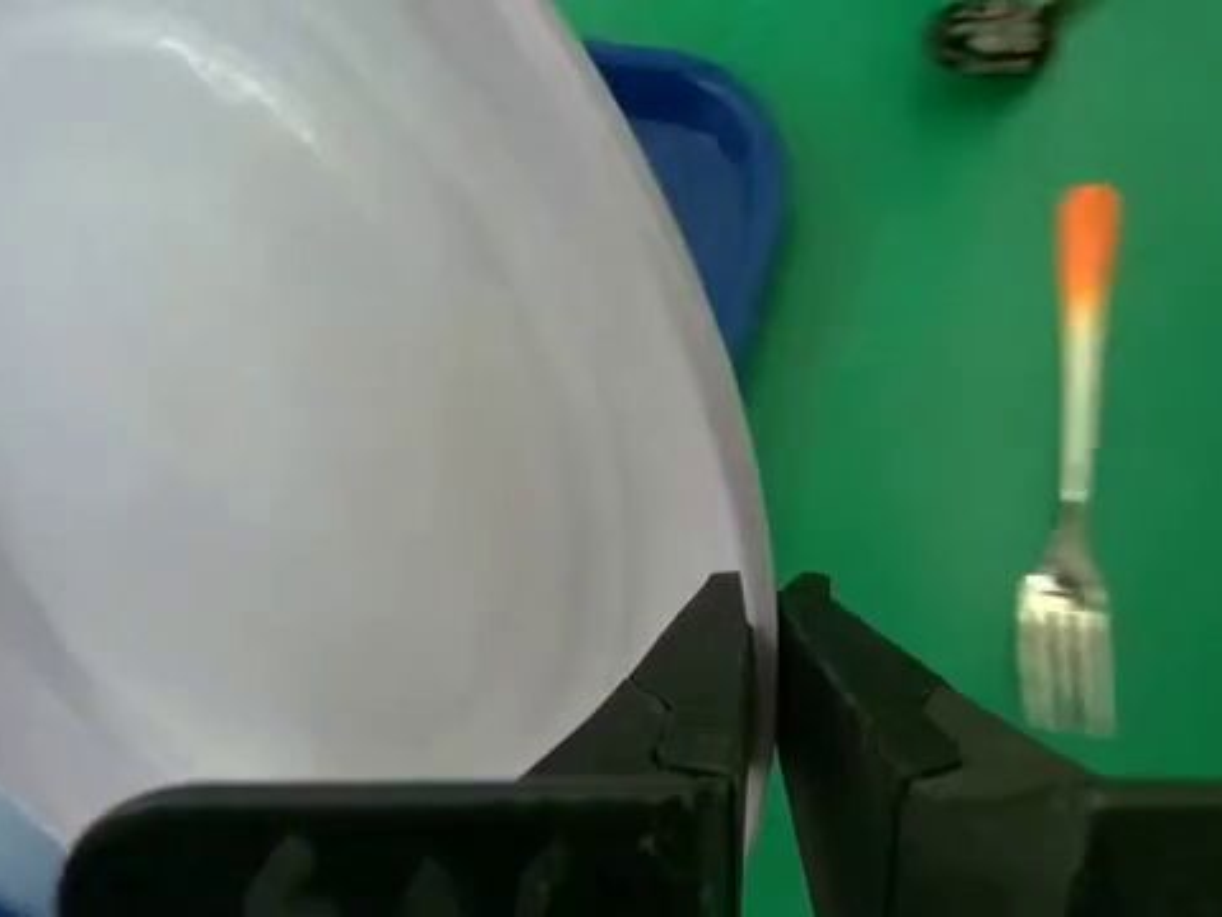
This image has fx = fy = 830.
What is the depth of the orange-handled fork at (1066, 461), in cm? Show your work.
True size ≈ 20.5 cm
Endpoints: (1064, 729), (1070, 189)
Size in pixels = √((1070 - 1064)² + (729 - 189)²) = 540 px
Depth = focal length · true size / size in pixels = 830 · 20.5 / 540 = 31.5 cm
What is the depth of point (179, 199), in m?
0.133
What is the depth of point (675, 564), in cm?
11.8
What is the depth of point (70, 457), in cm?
15.6
